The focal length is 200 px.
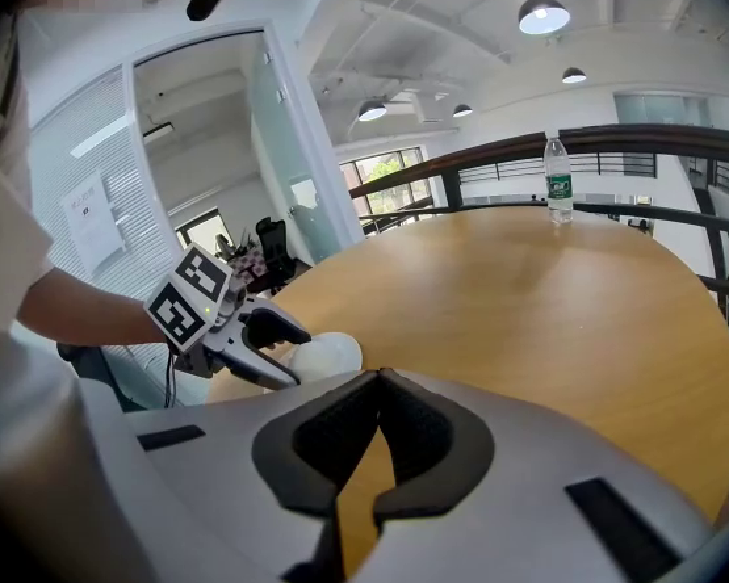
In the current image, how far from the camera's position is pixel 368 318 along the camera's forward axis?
33.9 centimetres

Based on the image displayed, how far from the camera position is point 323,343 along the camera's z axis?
297 millimetres

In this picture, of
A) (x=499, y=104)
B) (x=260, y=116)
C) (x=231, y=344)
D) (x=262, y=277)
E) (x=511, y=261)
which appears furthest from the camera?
(x=499, y=104)

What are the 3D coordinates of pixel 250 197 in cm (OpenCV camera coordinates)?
(-224.0, -174.3, 330.8)

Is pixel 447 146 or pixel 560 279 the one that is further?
pixel 447 146

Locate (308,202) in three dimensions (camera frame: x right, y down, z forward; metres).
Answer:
(-0.448, -0.676, 1.420)

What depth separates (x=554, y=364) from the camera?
0.14m

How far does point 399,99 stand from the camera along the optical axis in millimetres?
2879

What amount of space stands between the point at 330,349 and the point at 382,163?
18.565 feet

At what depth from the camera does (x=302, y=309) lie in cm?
47.1

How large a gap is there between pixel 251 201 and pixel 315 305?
13.010 feet

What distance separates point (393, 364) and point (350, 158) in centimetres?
511.5

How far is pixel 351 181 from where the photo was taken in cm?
451.3

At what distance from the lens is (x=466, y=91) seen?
139.04 inches

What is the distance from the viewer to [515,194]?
4.05 metres

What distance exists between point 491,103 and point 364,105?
4117mm

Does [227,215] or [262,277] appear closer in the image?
[262,277]

